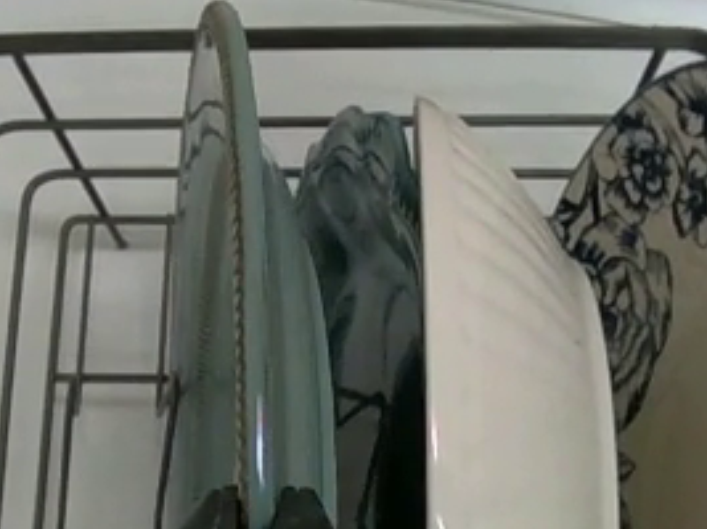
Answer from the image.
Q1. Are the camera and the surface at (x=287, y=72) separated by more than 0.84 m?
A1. No

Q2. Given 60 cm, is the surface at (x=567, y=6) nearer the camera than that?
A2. Yes

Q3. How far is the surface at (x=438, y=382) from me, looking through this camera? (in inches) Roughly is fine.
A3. Close to 7 in.

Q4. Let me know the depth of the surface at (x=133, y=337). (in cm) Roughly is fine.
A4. I'd estimate 40 cm.

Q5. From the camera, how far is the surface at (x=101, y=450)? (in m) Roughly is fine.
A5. Approximately 0.38 m.

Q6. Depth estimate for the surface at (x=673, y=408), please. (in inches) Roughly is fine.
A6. It's about 11 in away.

